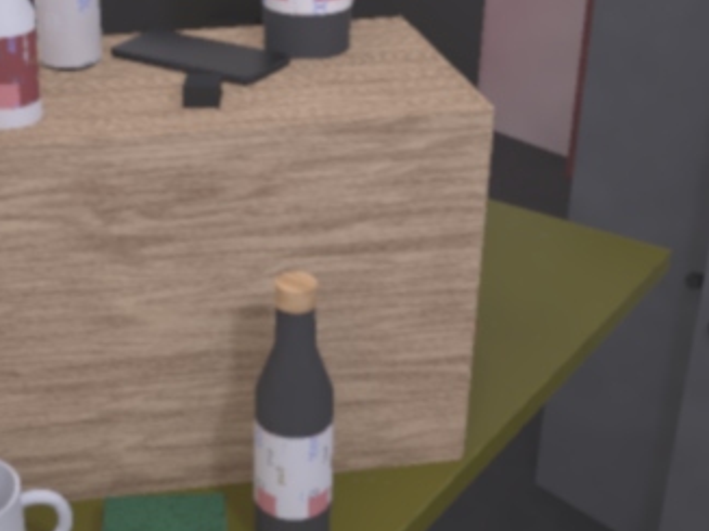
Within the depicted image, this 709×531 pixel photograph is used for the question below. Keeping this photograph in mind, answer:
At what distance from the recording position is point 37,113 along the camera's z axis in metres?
0.89

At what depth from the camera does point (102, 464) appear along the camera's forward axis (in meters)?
1.00

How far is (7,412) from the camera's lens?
3.135ft

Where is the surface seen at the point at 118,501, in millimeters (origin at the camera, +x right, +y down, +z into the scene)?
(-190, 190, 975)

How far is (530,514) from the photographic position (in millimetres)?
2267

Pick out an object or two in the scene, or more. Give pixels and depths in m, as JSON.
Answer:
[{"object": "bottle", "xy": [293, 430], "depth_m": 0.909}, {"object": "block", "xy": [202, 89], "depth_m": 0.918}]

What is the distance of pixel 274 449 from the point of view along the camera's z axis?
92.1 centimetres

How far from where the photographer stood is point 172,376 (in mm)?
979

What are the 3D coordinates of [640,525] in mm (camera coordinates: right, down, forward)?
(481, 441, 2191)

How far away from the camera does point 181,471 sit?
1025 millimetres

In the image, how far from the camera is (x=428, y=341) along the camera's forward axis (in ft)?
3.37
